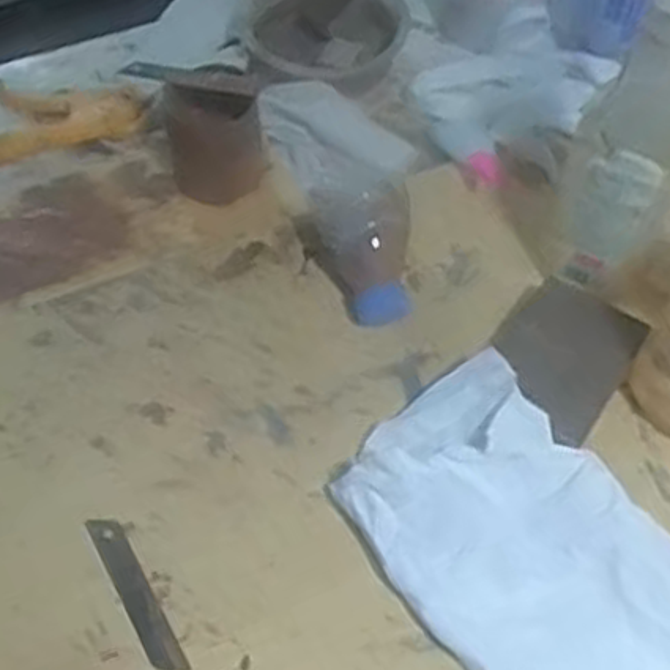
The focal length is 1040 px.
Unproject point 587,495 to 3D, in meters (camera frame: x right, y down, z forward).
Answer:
(0.135, 0.087, 0.572)

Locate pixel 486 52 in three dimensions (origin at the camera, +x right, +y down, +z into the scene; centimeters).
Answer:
(11.3, -21.3, 80.6)

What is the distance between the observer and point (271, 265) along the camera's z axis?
0.69m

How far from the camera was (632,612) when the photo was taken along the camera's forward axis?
1.810ft

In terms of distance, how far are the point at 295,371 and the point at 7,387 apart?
0.18m

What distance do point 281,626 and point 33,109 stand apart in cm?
43.1

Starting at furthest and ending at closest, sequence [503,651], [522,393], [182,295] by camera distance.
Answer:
[182,295] → [522,393] → [503,651]

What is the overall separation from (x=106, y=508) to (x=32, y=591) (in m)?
0.06

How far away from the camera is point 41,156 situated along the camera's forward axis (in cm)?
74.7

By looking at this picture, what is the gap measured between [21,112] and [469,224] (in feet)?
1.10

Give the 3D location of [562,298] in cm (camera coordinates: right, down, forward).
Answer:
(13.3, -2.1, 62.9)

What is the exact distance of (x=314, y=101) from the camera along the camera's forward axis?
774 mm

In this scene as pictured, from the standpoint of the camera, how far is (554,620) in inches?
21.62

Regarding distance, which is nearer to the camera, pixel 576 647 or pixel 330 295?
pixel 576 647

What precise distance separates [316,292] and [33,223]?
8.24 inches

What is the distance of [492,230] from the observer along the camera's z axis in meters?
0.72

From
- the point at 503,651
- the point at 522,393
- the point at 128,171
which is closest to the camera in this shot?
the point at 503,651

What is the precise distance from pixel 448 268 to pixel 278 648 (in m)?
0.28

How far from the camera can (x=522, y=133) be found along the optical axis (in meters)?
0.76

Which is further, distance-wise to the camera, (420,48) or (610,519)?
(420,48)

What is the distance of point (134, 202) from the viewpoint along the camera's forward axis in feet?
2.40

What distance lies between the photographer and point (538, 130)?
0.76 metres
